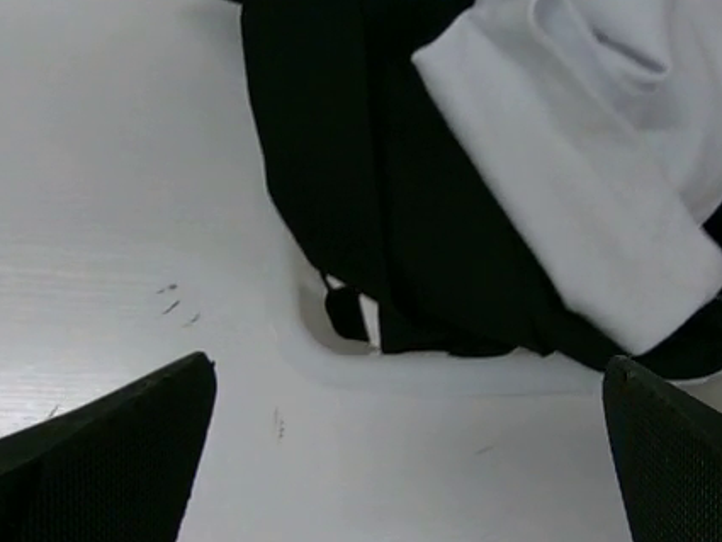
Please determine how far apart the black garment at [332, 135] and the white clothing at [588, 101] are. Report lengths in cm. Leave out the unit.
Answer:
9.4
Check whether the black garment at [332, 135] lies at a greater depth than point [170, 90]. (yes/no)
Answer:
no
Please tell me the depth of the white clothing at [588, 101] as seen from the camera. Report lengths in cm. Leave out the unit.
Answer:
23.5
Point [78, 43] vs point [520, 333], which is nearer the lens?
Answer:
point [520, 333]
